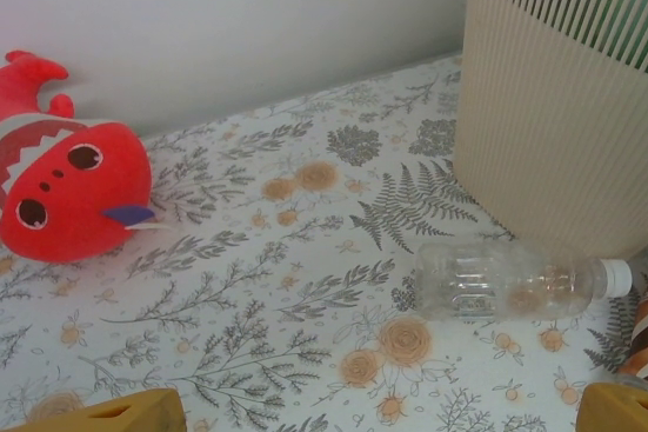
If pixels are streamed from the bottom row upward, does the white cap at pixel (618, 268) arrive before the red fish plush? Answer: yes
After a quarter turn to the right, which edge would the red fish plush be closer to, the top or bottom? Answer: top
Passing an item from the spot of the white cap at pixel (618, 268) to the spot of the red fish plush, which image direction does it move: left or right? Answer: left
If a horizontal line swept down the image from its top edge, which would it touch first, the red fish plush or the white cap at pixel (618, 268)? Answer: the red fish plush
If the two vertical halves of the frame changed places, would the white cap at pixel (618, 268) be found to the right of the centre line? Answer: no
